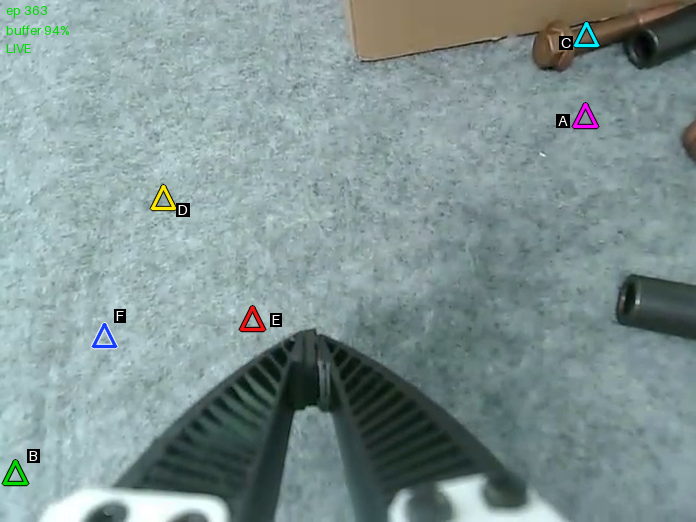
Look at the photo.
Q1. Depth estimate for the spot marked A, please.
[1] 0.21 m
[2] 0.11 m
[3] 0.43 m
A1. 1

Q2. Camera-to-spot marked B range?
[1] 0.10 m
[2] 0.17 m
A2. 2

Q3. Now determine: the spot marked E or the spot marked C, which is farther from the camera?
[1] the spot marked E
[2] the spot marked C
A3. 2

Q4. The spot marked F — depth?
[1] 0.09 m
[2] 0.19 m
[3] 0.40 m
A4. 2

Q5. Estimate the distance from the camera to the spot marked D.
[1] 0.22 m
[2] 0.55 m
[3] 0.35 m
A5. 1

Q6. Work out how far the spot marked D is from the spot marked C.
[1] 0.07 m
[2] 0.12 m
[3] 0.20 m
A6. 3

